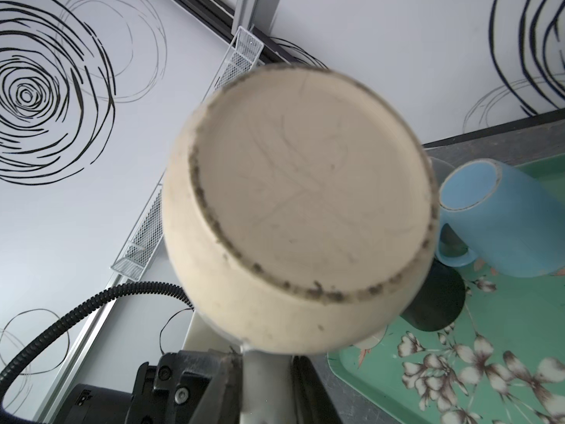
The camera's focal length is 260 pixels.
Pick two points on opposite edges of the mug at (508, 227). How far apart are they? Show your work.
True span ≈ 10.5 cm
Opposite edges: (501, 272), (518, 169)
Span in the image = sqrt((518 - 501)^2 + (272 - 169)^2) = 104 px
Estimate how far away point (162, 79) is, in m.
0.523
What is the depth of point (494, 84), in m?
0.371
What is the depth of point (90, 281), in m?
0.510
